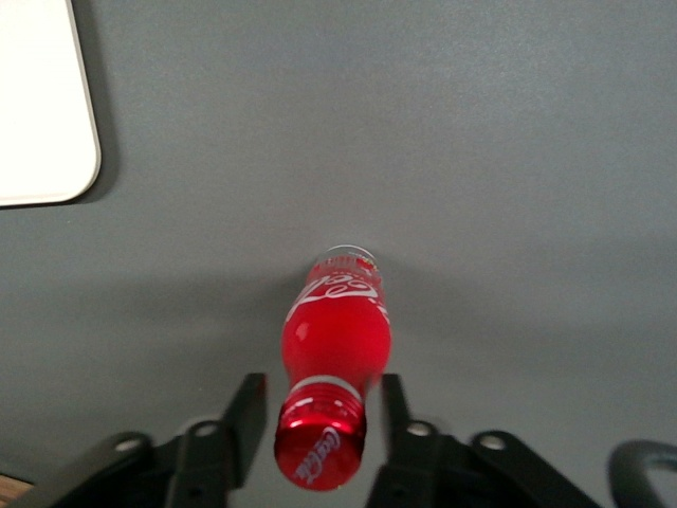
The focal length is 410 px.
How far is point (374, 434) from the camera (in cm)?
31.9
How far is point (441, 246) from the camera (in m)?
0.288
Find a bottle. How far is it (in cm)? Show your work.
Location: (336, 325)
Edges: (285, 364), (382, 371)
Apparent span = √((382 - 285)² + (371 - 364)²) = 97 px
Actual span ≈ 3.9 cm
Distance = focal length × actual span / apparent span = 410 × 3.9 / 97 = 16.5 cm
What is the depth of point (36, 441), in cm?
32.8
